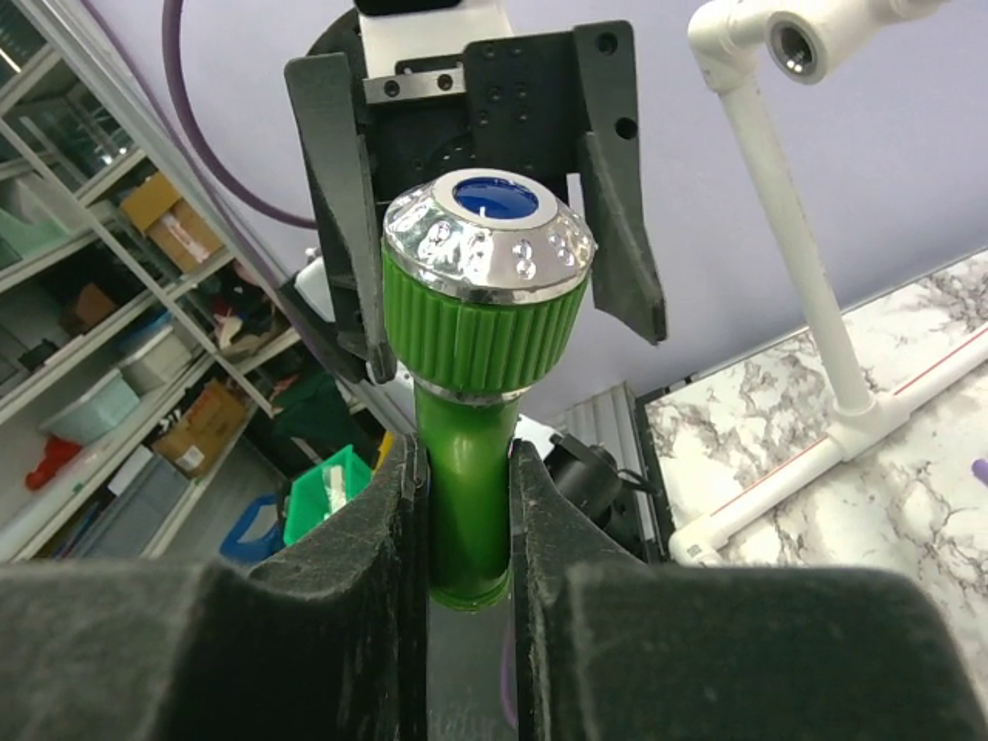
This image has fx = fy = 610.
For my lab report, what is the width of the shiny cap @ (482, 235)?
3.6 centimetres
